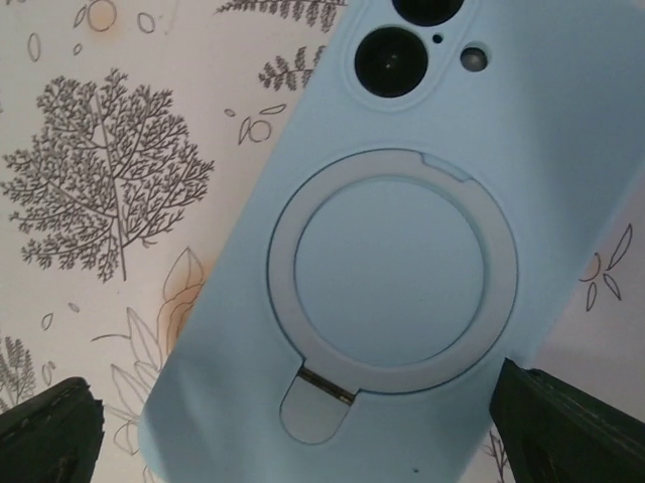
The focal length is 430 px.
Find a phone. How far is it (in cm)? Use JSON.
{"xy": [484, 111], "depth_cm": 9.7}
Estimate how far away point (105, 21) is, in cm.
12.2
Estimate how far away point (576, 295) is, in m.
0.105
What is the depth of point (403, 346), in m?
0.100
